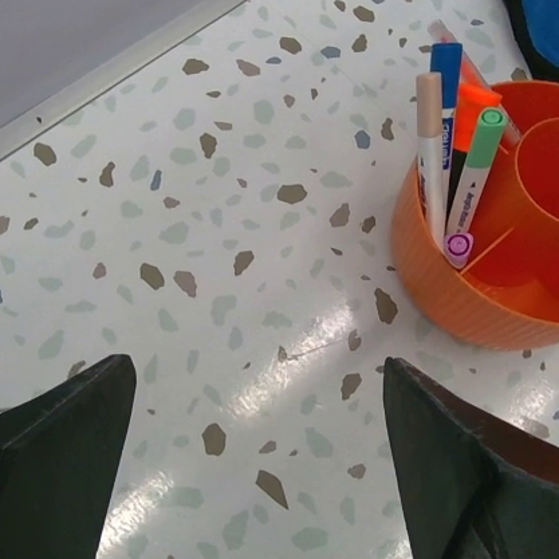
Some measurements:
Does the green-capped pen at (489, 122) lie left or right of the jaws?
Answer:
Right, that's it.
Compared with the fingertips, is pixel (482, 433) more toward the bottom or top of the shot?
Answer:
Pixel (482, 433) is closer to the bottom edge than the fingertips.
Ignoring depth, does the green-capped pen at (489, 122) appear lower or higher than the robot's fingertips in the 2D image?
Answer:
The green-capped pen at (489, 122) is higher in the 2D image.
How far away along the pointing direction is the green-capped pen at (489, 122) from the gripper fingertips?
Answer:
Roughly 0.125 metres ahead of the tips.
